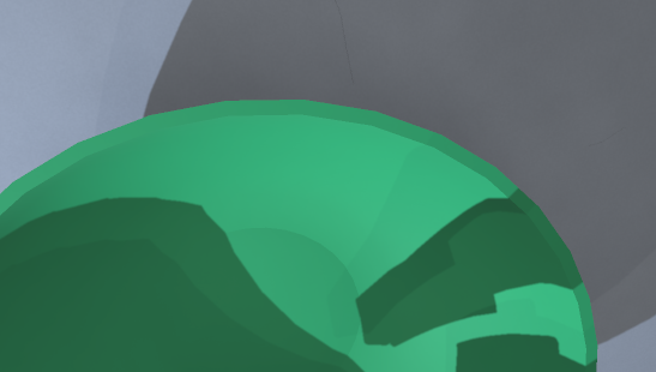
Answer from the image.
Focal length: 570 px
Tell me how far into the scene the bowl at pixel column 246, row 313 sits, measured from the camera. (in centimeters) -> 18.7
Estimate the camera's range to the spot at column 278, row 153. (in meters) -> 0.154
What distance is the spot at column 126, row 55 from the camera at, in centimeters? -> 15.8
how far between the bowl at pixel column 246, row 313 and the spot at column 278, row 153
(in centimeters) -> 6.3
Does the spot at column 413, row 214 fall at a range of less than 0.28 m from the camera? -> yes
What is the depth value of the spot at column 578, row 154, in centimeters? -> 19.2
